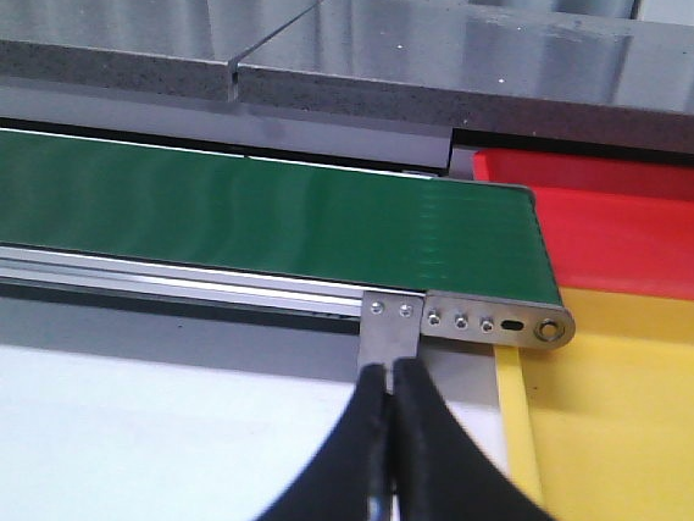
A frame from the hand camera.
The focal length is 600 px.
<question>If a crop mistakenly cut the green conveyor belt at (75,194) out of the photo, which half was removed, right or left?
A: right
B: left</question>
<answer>B</answer>
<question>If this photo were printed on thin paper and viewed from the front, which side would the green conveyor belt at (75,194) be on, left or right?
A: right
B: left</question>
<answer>B</answer>
